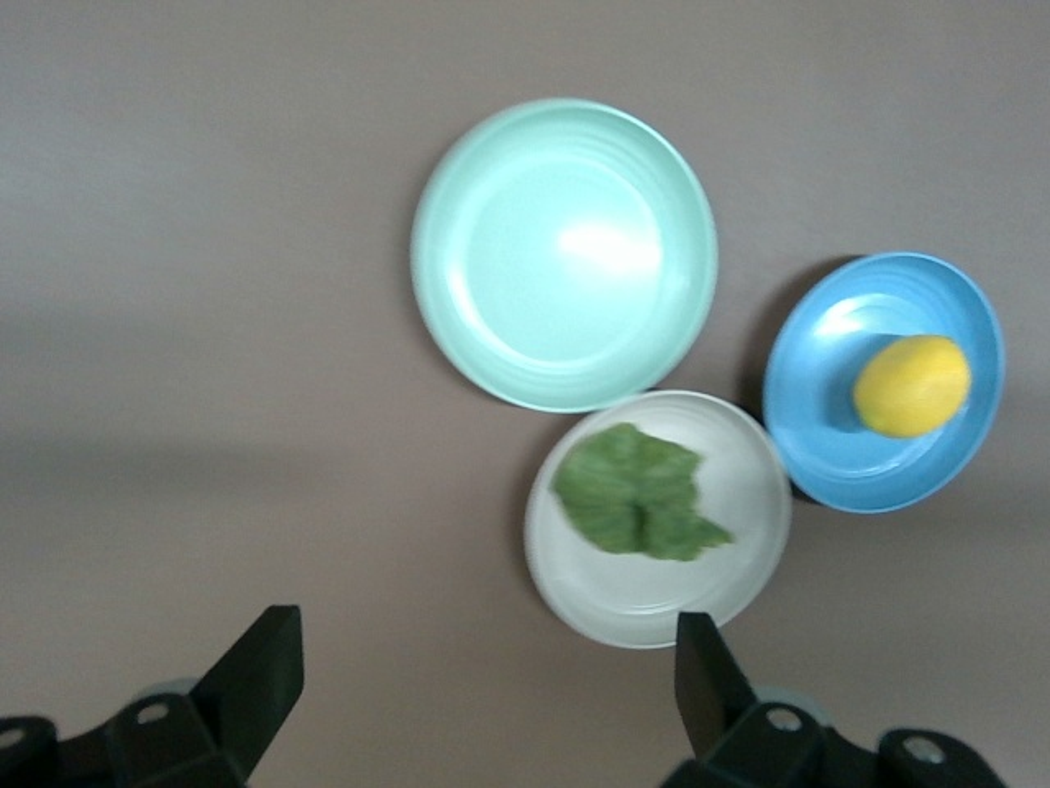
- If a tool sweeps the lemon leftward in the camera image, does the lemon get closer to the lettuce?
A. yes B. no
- A
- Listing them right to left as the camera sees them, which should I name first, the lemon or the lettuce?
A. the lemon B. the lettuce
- A
